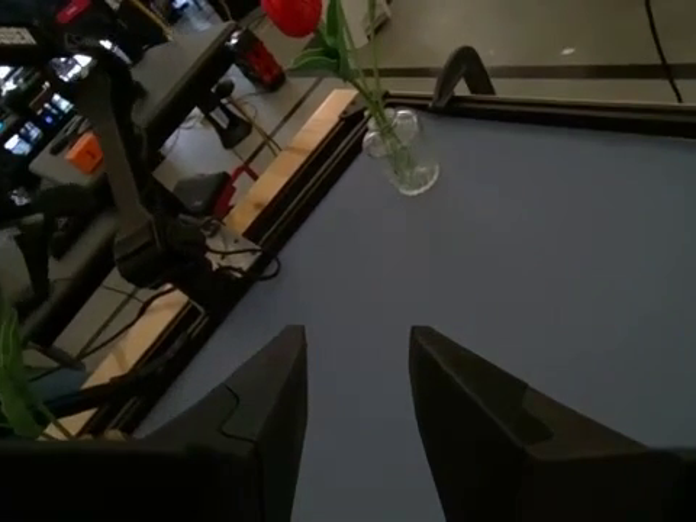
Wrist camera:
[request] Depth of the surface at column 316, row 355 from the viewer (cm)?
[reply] 50
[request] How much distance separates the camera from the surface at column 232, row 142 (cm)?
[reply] 294
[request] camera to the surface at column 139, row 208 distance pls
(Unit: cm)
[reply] 54
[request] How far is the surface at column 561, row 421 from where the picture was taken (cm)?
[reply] 7
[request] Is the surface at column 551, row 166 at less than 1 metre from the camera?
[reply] Yes
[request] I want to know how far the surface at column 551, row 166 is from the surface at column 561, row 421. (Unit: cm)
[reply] 47
